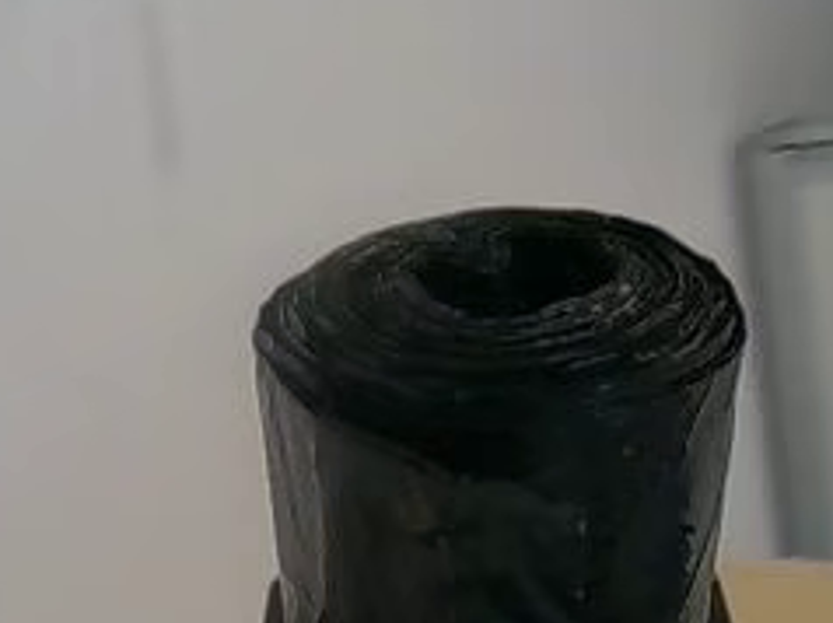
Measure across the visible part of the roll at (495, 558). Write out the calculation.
Real size ≈ 4.5 cm
Opposite edges: (283, 581), (714, 536)
Size in the image = √((714 - 283)² + (581 - 536)²) = 433 px
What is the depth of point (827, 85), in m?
1.067
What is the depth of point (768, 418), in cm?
93.8
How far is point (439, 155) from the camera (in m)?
0.593
